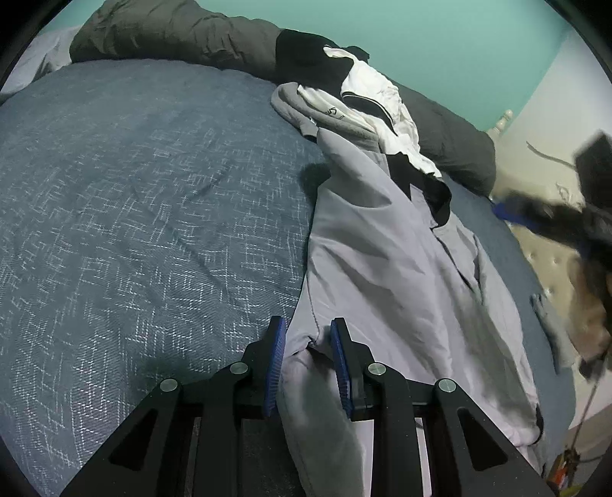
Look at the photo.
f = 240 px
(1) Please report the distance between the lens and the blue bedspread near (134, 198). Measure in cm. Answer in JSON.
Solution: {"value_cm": 14.8}
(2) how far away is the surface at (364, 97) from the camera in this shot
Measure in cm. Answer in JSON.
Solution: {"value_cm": 38.5}
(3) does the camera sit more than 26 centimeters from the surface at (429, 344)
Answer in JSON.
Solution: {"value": false}
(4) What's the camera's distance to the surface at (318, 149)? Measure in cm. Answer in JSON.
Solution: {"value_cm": 33.8}
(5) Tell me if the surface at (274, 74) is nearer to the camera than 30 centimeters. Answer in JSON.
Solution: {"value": false}
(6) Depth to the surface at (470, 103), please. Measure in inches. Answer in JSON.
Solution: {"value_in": 31.1}
